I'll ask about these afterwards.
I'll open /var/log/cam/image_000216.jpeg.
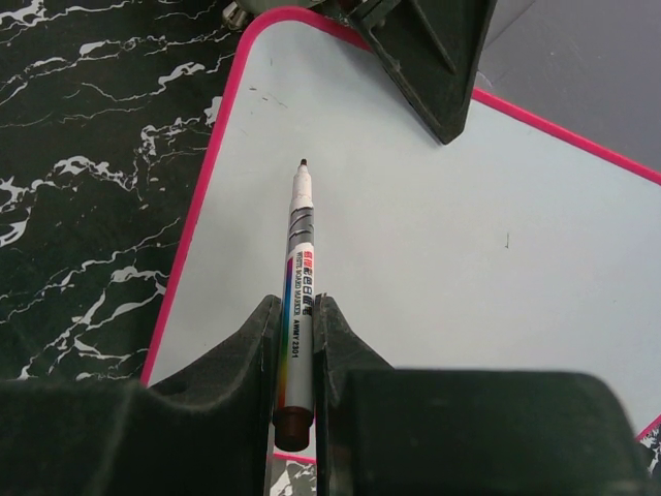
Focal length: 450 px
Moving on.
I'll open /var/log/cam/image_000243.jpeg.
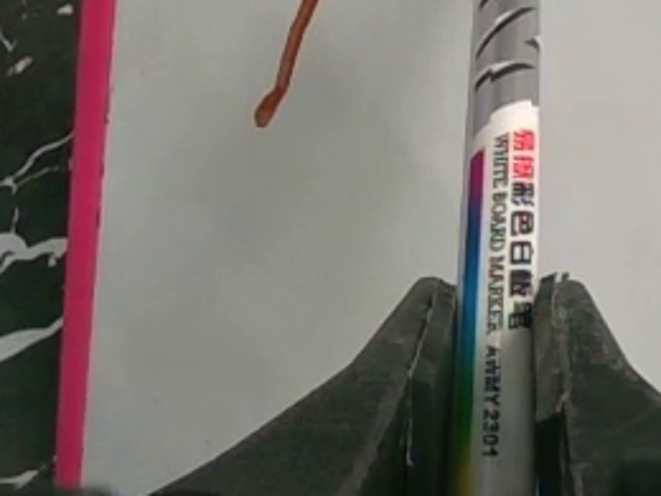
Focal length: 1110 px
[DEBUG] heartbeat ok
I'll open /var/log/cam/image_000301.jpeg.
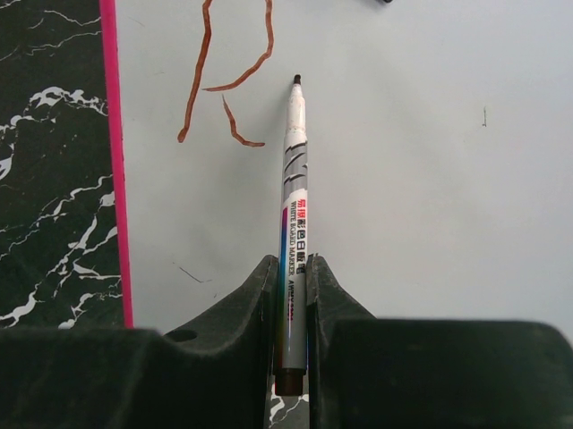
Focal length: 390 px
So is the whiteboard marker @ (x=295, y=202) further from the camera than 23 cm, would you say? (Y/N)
N.
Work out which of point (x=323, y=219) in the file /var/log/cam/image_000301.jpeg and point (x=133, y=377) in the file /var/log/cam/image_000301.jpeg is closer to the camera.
Point (x=133, y=377) in the file /var/log/cam/image_000301.jpeg.
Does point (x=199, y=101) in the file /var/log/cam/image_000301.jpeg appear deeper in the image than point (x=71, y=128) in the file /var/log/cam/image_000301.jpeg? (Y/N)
N.
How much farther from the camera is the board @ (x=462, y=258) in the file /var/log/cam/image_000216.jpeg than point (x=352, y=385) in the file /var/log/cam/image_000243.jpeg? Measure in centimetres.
17.8 cm.
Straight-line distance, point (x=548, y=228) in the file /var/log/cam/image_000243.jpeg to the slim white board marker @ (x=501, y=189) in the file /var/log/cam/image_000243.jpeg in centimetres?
9.9 cm.
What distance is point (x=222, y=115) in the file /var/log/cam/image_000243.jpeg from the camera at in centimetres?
21.7 cm.
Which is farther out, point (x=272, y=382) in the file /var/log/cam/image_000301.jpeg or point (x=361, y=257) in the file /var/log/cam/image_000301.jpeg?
Point (x=361, y=257) in the file /var/log/cam/image_000301.jpeg.
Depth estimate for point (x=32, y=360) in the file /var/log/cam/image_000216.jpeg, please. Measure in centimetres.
32.4 cm.
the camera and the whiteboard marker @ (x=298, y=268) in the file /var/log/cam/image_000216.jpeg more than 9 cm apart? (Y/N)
Y.
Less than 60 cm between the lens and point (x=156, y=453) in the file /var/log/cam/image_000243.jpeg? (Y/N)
Y.
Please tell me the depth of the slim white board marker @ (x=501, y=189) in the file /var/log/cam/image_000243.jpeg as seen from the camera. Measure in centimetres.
13.6 cm.
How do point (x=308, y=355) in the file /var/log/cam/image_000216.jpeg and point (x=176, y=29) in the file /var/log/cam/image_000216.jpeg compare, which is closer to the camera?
Point (x=308, y=355) in the file /var/log/cam/image_000216.jpeg.
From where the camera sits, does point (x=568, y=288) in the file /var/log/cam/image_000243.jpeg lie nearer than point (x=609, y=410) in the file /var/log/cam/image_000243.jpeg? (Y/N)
N.
